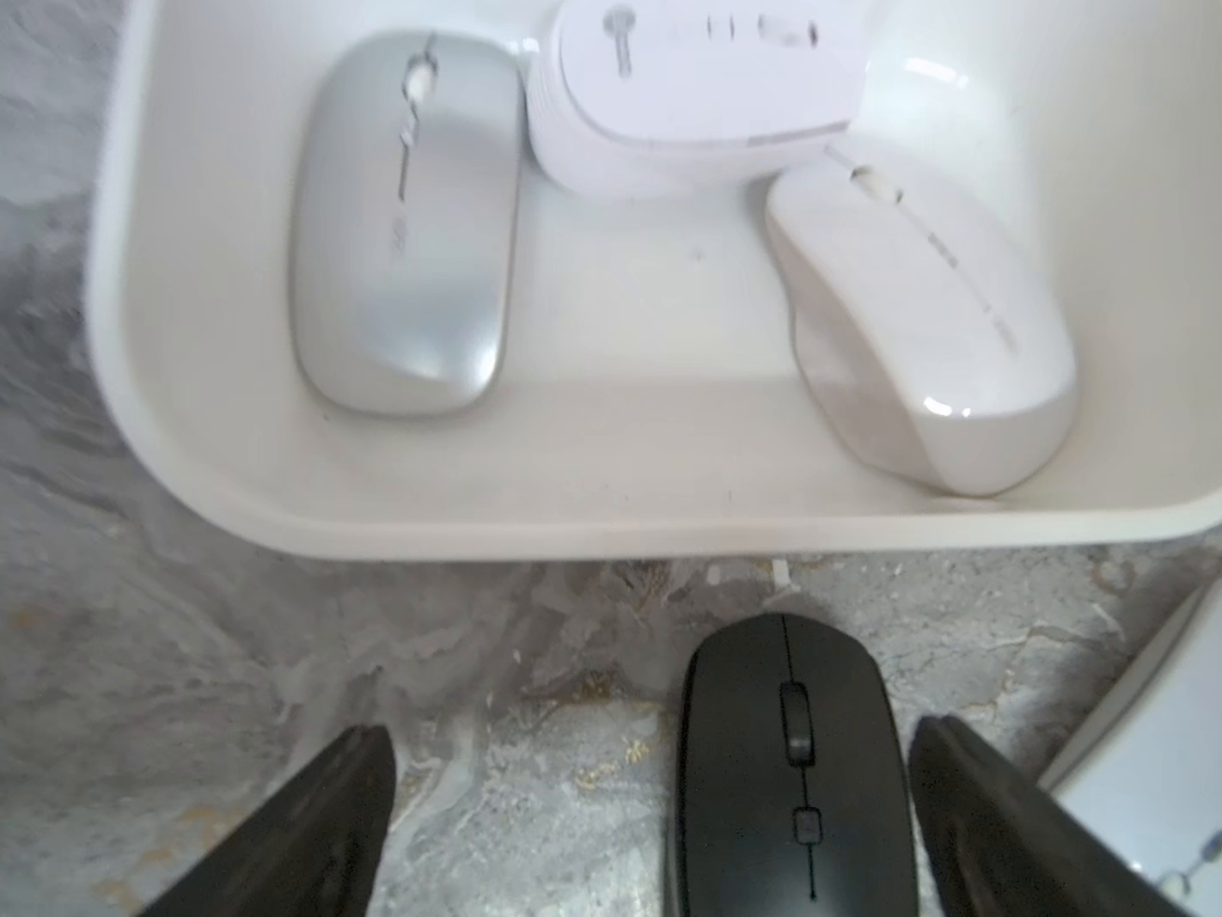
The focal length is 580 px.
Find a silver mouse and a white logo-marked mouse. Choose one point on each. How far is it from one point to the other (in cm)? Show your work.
Silver mouse: at (406, 198), depth ≈ 15.0 cm
White logo-marked mouse: at (933, 345), depth ≈ 14.6 cm
Offset across the image ≈ 14.0 cm
Depth offset = 15.0 − 14.6 = 0.4 cm
Total distance = √(offset across the image² + depth offset²) = √(14.0² + 0.4²) = 14.0 cm
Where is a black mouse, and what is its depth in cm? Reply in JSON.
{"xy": [790, 833], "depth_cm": 12.9}
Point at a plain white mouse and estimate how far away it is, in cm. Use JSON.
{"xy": [1208, 772], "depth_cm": 14.4}
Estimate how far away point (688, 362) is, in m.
0.172
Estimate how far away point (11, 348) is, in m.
0.161
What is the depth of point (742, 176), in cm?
16.5
